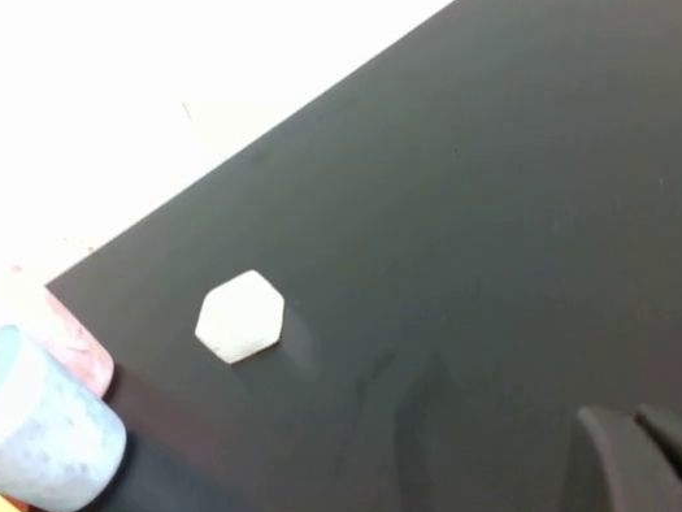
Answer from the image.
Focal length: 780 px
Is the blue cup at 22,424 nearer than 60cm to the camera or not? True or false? True.
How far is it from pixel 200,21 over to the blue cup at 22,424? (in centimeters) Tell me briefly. From pixel 200,21 to the blue cup at 22,424 it is 30.7cm.
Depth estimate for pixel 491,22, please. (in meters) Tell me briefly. Along the camera's viewing axis, pixel 491,22 is 0.493m out.
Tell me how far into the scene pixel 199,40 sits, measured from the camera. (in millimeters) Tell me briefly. The depth of pixel 199,40 is 552mm.
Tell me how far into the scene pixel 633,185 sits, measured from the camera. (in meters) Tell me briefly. The distance between the lens and pixel 633,185 is 0.330m.
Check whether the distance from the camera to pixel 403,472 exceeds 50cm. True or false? False.
